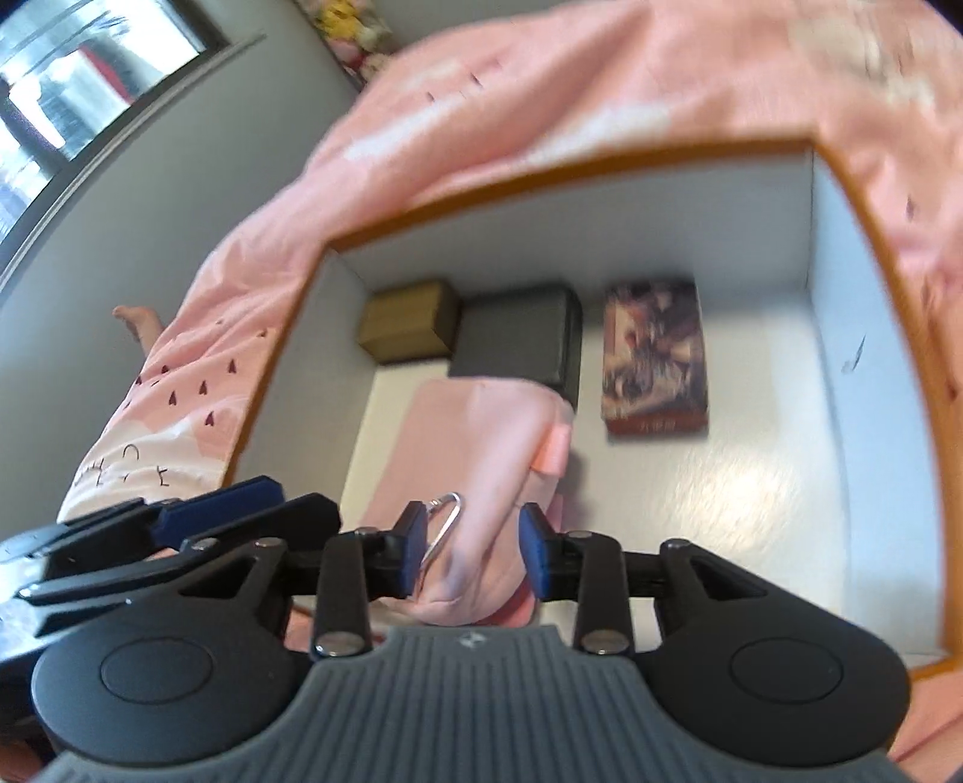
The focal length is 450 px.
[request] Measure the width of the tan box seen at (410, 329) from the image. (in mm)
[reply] 72 mm.
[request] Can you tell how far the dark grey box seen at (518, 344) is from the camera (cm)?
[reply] 26.4 cm.
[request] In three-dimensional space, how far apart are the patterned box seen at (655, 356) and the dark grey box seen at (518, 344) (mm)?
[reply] 80 mm.
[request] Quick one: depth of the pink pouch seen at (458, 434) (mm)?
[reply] 224 mm.
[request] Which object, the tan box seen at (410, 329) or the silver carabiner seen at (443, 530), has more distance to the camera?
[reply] The tan box.
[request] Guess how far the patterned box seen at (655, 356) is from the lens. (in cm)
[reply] 23.0 cm.
